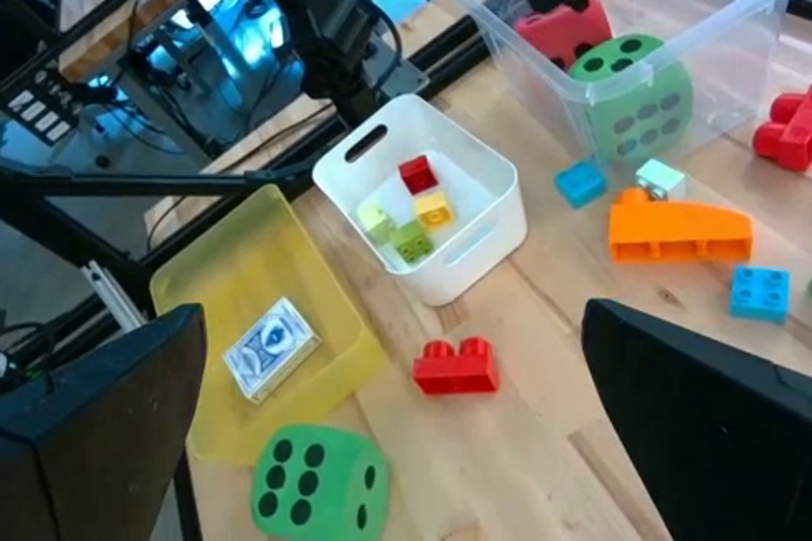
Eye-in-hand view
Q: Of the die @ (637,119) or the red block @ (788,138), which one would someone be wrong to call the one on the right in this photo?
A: the die
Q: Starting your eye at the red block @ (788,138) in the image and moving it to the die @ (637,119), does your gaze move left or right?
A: left
